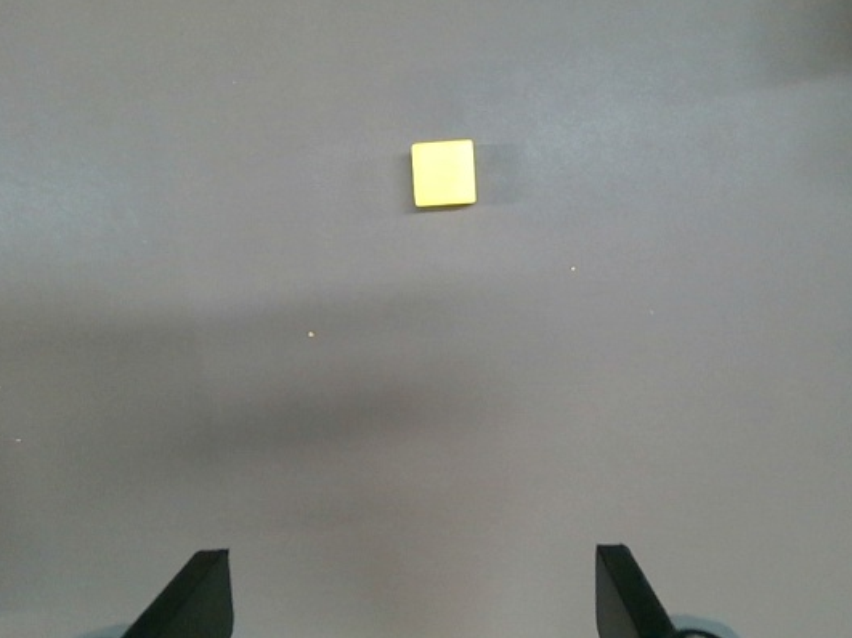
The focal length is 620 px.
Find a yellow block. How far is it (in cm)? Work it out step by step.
Location: (442, 162)
Opposite edges: (442, 141), (446, 205)
Apparent span = √((446 - 442)² + (205 - 141)²) = 64 px
Real span ≈ 5.1 cm
Depth = focal length · real span / apparent span = 620 · 5.1 / 64 = 49.4 cm
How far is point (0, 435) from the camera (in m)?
0.608
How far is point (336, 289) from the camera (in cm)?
56.7
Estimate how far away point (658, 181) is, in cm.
53.8
